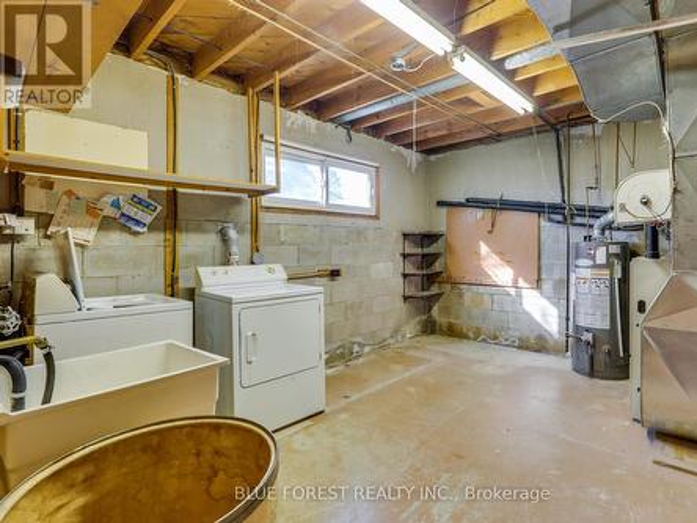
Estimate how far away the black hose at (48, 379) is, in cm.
152.0
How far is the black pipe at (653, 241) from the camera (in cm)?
295.7
